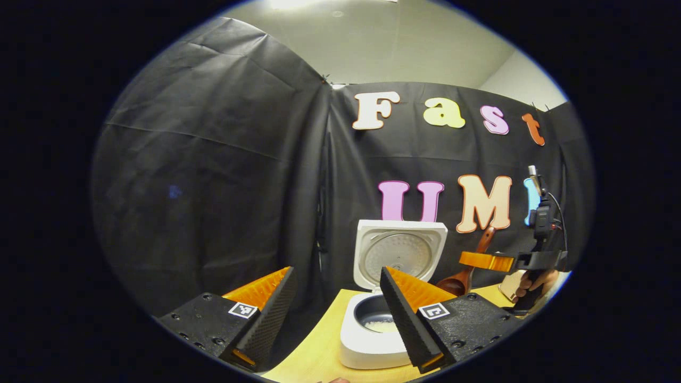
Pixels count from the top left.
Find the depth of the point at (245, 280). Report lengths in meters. Maybe 0.412 meters.
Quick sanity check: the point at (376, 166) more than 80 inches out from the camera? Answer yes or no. no
